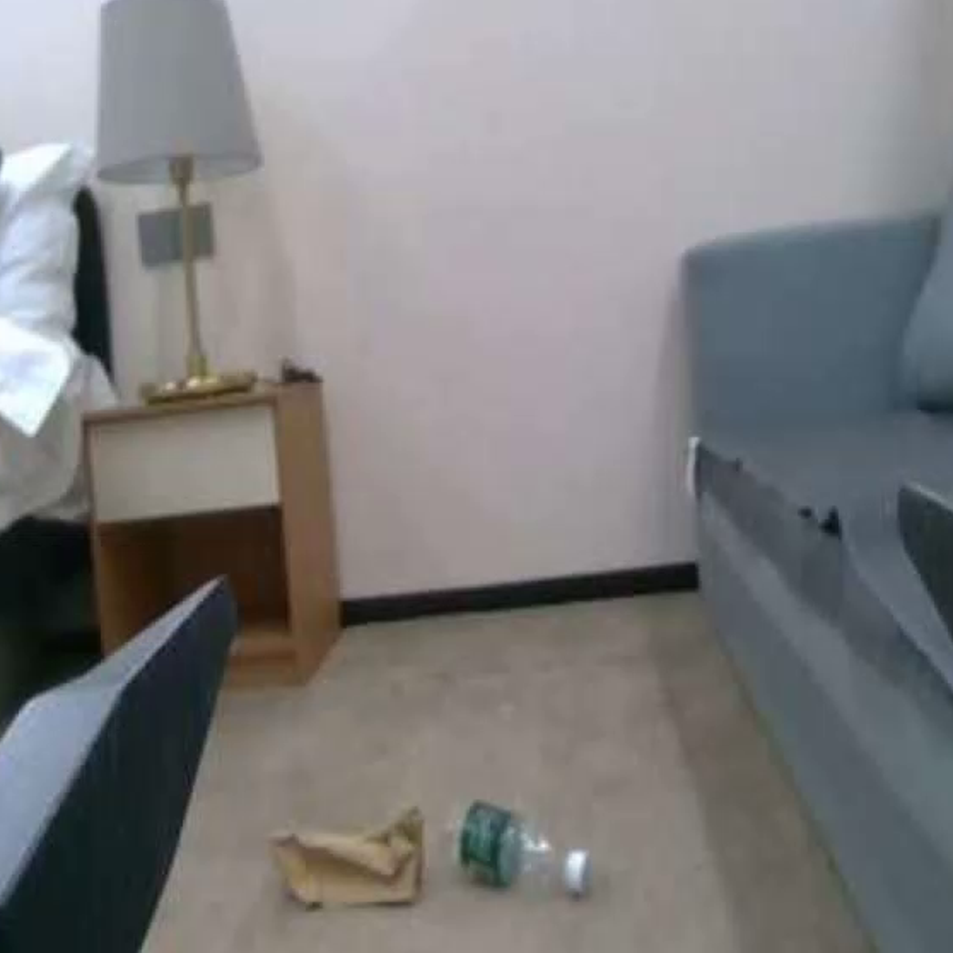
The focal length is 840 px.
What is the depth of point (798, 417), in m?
1.64
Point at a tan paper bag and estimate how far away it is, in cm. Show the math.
Pixel: (332, 870)
Opposite edges: (284, 878), (422, 853)
Size in the image = sqrt((422 - 284)**2 + (878 - 853)**2) = 140 px
Actual size ~ 16.4 cm
Depth = focal length * actual size / size in the image = 840 * 16.4 / 140 = 98.4 cm
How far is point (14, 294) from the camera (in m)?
1.67
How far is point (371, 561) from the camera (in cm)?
188.0
